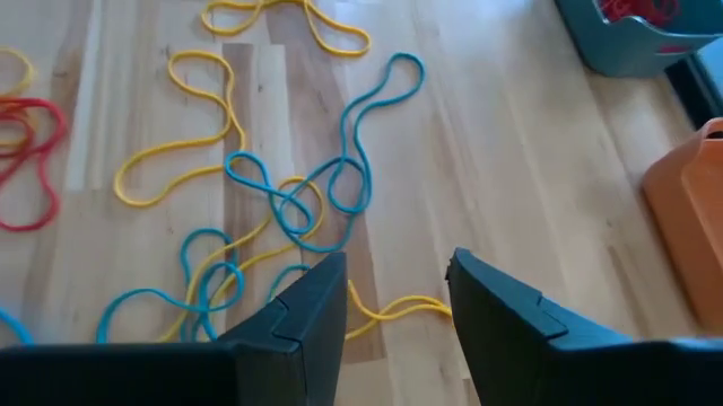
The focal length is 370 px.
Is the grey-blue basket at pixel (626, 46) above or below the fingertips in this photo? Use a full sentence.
The grey-blue basket at pixel (626, 46) appears above the fingertips in the photo.
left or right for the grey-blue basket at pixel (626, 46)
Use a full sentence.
The grey-blue basket at pixel (626, 46) is positioned to the gripper's right.
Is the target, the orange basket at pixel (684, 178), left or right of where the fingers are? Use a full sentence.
To center on the orange basket at pixel (684, 178), the arm must translate right.
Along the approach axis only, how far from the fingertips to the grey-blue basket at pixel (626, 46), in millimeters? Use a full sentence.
To be level with the grey-blue basket at pixel (626, 46), the gripper must still advance 229 mm.
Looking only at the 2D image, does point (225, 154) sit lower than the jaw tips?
No.
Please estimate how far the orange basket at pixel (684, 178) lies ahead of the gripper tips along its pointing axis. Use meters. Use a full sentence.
Counting only the direction the gripper points, the orange basket at pixel (684, 178) is ahead of the jaw tips by 0.149 m.
